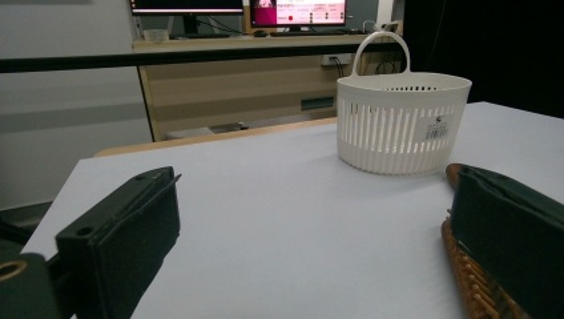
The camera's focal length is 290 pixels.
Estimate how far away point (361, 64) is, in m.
1.66
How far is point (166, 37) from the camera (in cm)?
129.1
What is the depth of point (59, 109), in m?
1.20
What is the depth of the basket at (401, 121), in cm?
33.1
